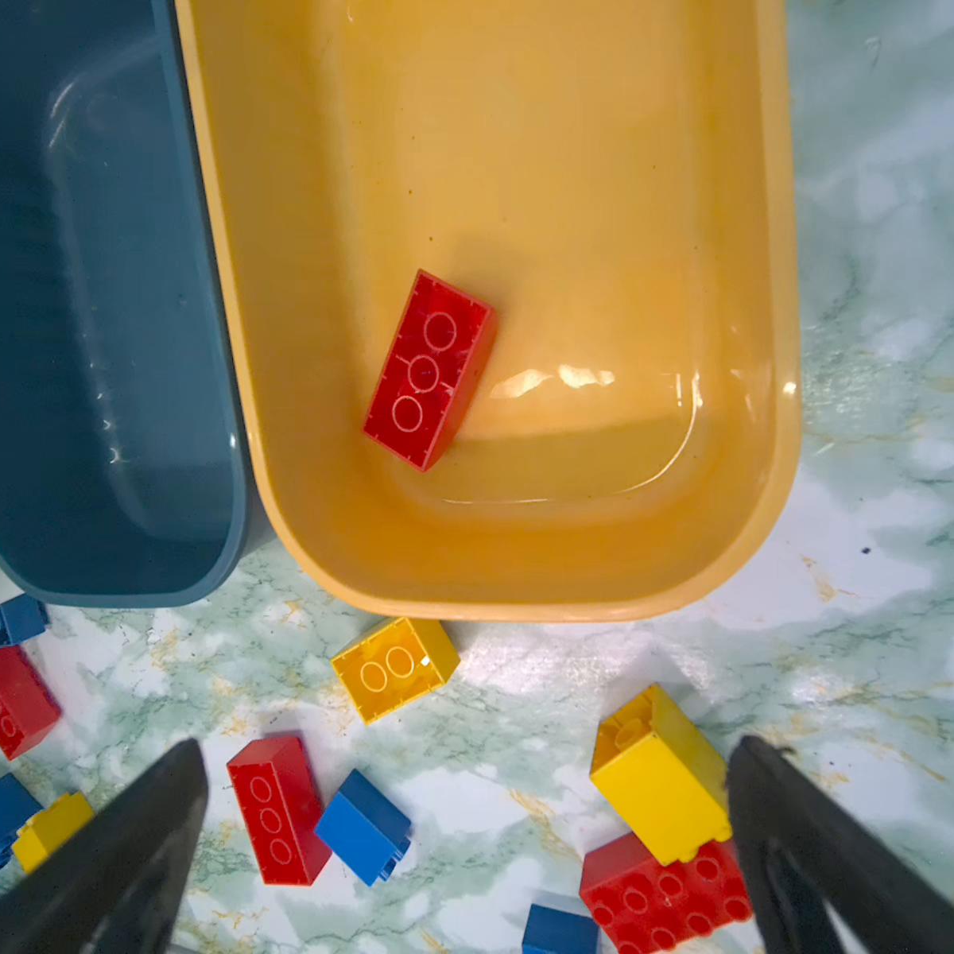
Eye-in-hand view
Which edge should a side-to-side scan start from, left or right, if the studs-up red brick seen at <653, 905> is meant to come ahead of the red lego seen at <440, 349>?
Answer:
right
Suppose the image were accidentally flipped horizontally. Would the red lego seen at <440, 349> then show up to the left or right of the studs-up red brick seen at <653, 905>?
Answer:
right
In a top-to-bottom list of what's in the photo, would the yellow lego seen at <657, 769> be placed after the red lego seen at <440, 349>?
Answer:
yes
